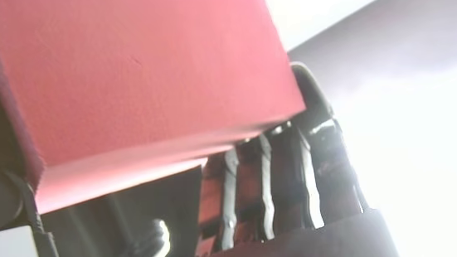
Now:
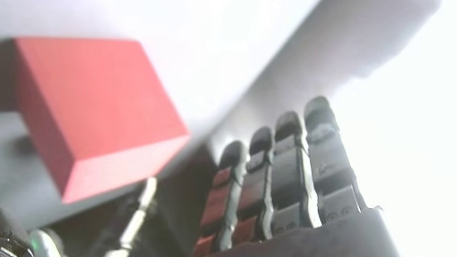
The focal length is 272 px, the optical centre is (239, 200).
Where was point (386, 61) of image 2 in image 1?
[438, 75]
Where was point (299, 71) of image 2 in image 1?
[333, 58]
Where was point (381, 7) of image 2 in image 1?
[456, 12]
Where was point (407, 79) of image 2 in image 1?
[454, 101]
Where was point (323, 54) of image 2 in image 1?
[369, 45]
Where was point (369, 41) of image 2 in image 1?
[428, 46]
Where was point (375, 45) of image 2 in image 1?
[433, 53]
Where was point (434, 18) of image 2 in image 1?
out of view
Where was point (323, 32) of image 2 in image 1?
[379, 20]
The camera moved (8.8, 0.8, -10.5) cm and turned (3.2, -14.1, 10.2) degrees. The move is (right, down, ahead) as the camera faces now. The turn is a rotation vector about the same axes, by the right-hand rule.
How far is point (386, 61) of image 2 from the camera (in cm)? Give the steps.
Match in image 1: (438, 75)
Lens distortion: small
With the camera's turn undone = (438, 75) rotated by (-3.2, 14.1, -10.2) degrees = (523, 19)
Disparity in x = 523 - 386 = 137 px
Pixels from centre = 523 - 239 = 284 px
Depth = (focal length × move right - pixels from centre × move ahead) / disparity = (272 × 8.8 - 284 × (-10.5)) / 137 = (2393.6 - (-2982)) / 137 = 5375.6 / 137 = 39.2 cm
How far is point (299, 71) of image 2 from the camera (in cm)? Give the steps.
Match in image 1: (333, 58)
Lens distortion: small
With the camera's turn undone = (333, 58) rotated by (-3.2, 14.1, -10.2) degrees = (383, 41)
Disparity in x = 383 - 299 = 84 px
Pixels from centre = 383 - 239 = 144 px
Depth = (focal length × move right - pixels from centre × move ahead) / disparity = (272 × 8.8 - 144 × (-10.5)) / 84 = (2393.6 - (-1512)) / 84 = 3905.6 / 84 = 46.5 cm
